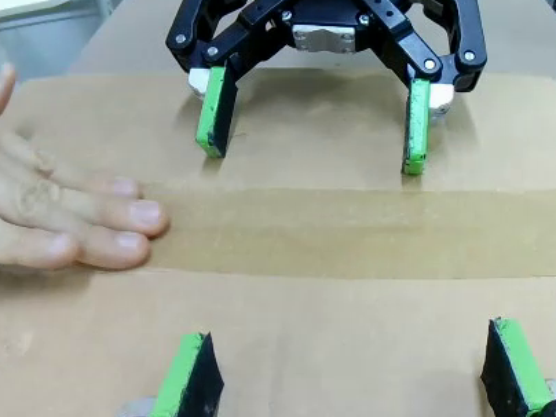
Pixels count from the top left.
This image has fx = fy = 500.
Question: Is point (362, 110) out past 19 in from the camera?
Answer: no

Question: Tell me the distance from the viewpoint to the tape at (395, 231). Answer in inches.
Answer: around 7.7 in

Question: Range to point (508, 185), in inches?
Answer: around 8.1 in

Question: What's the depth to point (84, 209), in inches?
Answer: around 7.7 in

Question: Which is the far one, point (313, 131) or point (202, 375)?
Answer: point (313, 131)

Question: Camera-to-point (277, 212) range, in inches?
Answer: around 8.2 in

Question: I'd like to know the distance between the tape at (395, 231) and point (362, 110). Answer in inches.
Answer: around 3.3 in

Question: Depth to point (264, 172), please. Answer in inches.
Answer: around 8.9 in

